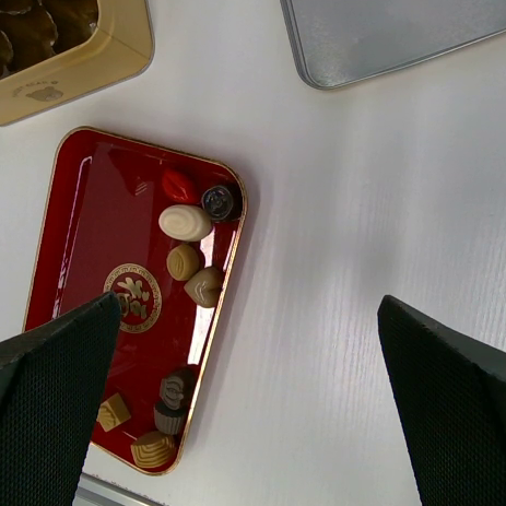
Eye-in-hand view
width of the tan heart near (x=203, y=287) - 1.1 in.
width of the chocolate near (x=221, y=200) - 1.1 in.
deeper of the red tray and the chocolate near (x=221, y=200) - The red tray.
